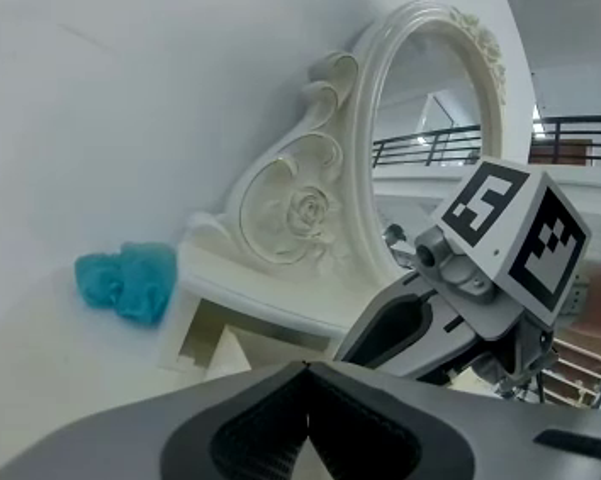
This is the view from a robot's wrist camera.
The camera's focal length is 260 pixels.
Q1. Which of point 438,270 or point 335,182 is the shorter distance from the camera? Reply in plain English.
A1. Weighing point 438,270 against point 335,182 for camera distance, the nearer is point 438,270.

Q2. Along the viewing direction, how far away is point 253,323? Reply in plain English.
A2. Point 253,323 appears at a camera distance of 8.1 in.

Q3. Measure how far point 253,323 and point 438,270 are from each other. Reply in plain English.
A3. Point 438,270 lies at a distance from point 253,323 of about 5.9 in.

